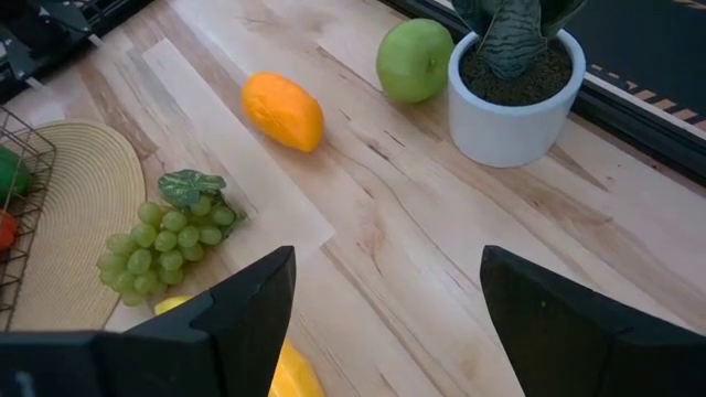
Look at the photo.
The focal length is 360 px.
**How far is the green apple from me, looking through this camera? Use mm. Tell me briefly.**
The depth is 308 mm.

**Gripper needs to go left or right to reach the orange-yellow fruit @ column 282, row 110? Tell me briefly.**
Hmm, left.

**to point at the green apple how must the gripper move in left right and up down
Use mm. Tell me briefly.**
I'd say 39 mm right and 70 mm up.

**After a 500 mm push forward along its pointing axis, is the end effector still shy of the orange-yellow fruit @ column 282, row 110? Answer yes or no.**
No

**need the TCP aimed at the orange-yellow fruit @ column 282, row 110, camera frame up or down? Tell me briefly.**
Should be up.

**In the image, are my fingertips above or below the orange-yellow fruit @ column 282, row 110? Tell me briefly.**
The fingertips appear below the orange-yellow fruit @ column 282, row 110 in the image.

